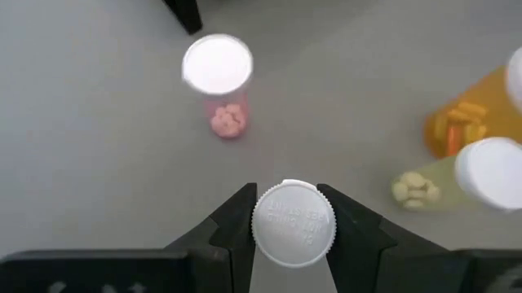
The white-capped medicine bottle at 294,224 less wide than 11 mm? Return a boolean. false
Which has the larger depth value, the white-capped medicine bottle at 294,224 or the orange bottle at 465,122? the orange bottle
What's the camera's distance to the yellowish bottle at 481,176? 98 mm
